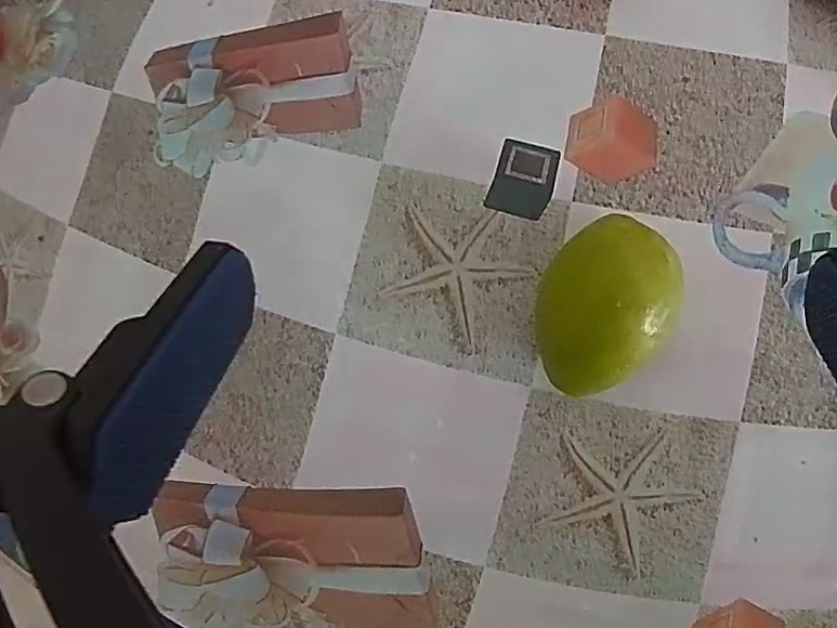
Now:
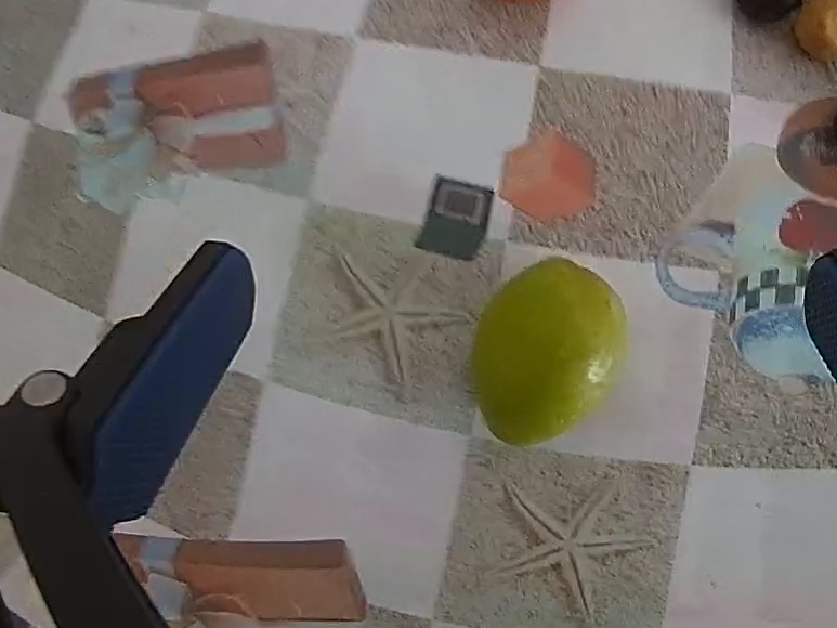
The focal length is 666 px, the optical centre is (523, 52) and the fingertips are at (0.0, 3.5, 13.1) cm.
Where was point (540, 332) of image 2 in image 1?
[597, 290]
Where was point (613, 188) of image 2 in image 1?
[674, 151]
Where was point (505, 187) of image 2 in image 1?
[570, 149]
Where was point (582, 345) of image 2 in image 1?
[638, 299]
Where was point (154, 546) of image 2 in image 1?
[219, 493]
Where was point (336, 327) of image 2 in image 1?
[406, 282]
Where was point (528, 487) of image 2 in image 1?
[584, 438]
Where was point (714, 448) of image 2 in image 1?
[763, 405]
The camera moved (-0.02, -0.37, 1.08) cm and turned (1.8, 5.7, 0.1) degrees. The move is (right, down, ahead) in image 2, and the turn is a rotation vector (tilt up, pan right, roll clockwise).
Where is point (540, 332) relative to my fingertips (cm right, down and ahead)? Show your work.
In image 1: (597, 290)
Lens distortion: too large to triangulate
Depth by eye ≈ 15.3 cm
Right of the camera ≈ 0.4 cm
Down from the camera ≈ 6.9 cm
Offset = (right, down, depth) − fingertips = (0.4, 6.9, 15.3) − (0.0, 3.5, 13.1) = (0.4, 3.4, 2.2) cm
Would the fingertips close on that exact spot? no
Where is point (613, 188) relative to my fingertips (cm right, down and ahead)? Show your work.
In image 1: (674, 151)
Lens distortion: small
With the camera's turn undone = (674, 151) rotated by (-1.8, -5.7, -0.1) degrees = (606, 170)
Disparity in y = 170 − 188 = -18 px
Pixels from centre = 170 − 52 = 118 px
Depth = (focal length × move down − pixels from centre × move ahead) ÷ disparity = (666 × (-0.37) − 118 × 1.08) ÷ (-18) = (-246.42 − 127.44) ÷ (-18) = -373.86 ÷ (-18) = 20.8 cm
Right of the camera = (x − centre x) × depth ÷ focal length = (613 − 523) × 20.8 ÷ 666 = 2.8 cm
Down from the camera = (y − centre y) × depth ÷ focal length = (188 − 52) × 20.8 ÷ 666 = 4.2 cm
Offset = (right, down, depth) − fingertips = (2.8, 4.2, 20.8) − (0.0, 3.5, 13.1) = (2.8, 0.7, 7.7) cm
Would the fingertips close on that exact spot? no
